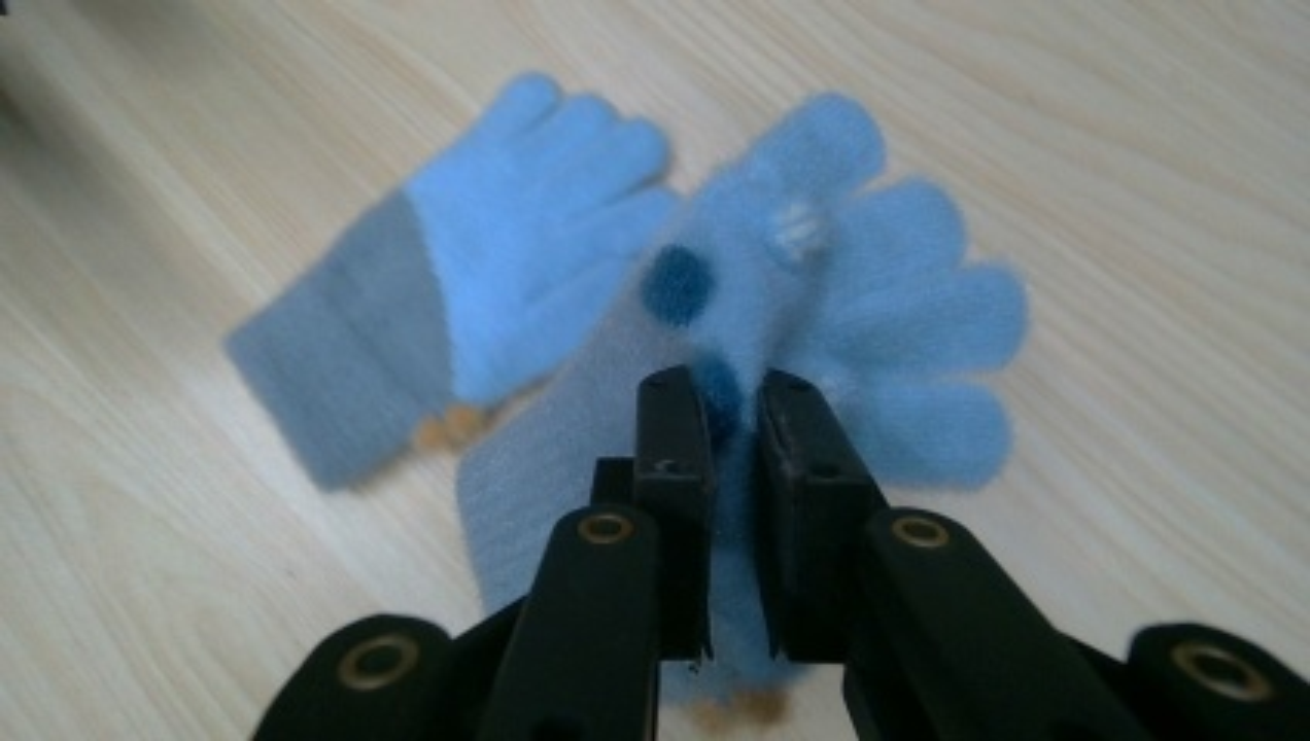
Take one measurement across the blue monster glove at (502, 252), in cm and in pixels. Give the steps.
True size ≈ 13.6 cm
Opposite edges: (291, 440), (646, 124)
Size in pixels = sqrt((646 - 291)^2 + (440 - 124)^2) = 475 px
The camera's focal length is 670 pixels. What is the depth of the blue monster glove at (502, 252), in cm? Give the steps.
Depth = focal length * true size / size in pixels = 670 * 13.6 / 475 = 19.2 cm
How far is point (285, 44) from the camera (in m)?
0.222
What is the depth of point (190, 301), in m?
0.202
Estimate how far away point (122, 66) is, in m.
0.221
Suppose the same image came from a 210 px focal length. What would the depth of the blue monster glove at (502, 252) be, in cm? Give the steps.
Depth = focal length * true size / size in pixels = 210 * 13.6 / 475 = 6.0 cm
